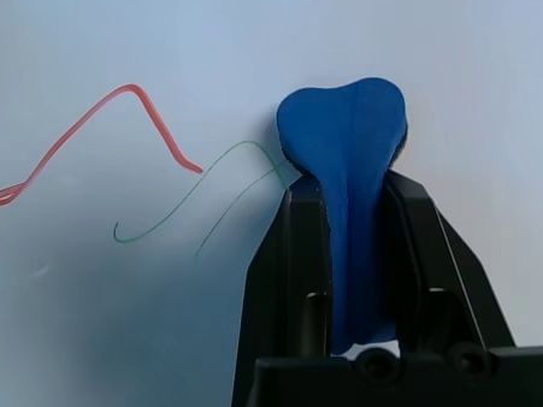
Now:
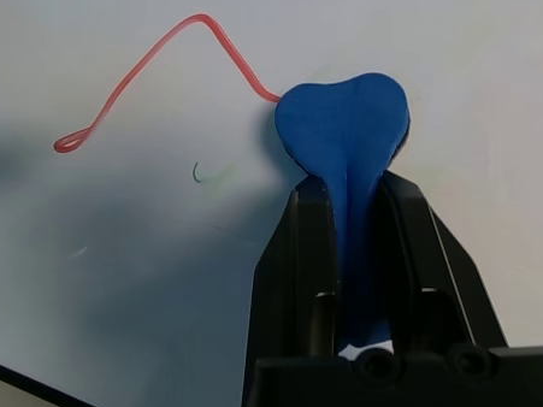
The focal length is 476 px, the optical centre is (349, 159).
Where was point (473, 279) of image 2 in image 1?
on the gripper
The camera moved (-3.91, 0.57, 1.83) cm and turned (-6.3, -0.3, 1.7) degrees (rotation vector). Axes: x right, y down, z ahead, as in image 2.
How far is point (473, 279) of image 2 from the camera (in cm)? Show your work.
Same point in image 1: it moves with the camera, so can't triangulate
Estimated depth ~ 9.3 cm
